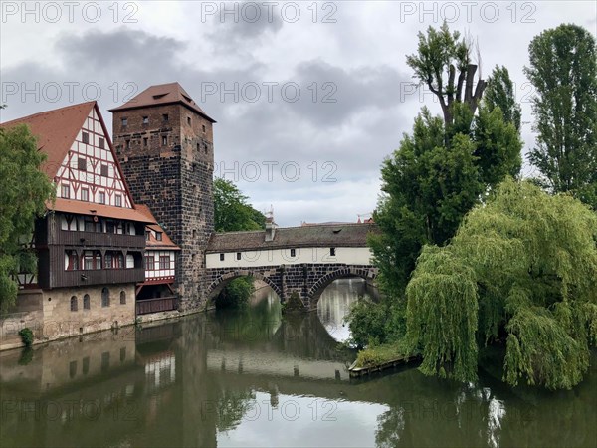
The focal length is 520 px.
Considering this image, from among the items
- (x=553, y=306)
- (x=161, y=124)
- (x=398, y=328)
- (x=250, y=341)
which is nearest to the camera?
(x=553, y=306)

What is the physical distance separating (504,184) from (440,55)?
25.8ft

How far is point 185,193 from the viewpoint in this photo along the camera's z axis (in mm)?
35312

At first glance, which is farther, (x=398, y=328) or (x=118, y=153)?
(x=118, y=153)

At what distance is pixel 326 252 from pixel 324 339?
29.9 ft

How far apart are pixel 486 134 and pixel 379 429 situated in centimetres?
1203

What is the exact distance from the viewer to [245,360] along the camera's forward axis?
20.6m

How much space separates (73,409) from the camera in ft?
45.5

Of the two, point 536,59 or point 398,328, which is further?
point 536,59

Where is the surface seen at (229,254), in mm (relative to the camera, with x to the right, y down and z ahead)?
(-4882, 2142, 36375)

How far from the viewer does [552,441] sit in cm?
1089

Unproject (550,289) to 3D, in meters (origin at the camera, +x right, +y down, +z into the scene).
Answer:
(6.69, 1.73, 13.66)

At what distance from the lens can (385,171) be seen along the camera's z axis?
2083 centimetres

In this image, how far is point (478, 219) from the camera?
14.5m

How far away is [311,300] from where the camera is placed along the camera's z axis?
3406 centimetres

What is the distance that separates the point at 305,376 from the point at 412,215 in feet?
23.2

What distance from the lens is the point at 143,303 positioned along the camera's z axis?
1232 inches

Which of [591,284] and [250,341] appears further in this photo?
[250,341]

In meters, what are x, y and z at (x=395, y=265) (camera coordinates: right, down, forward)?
(3.90, 1.66, 20.72)

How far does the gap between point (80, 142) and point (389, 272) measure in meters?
16.8

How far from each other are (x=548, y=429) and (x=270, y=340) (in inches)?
611

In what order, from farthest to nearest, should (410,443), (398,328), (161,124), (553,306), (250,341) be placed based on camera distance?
(161,124) → (250,341) → (398,328) → (553,306) → (410,443)

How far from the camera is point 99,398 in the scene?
1504 cm
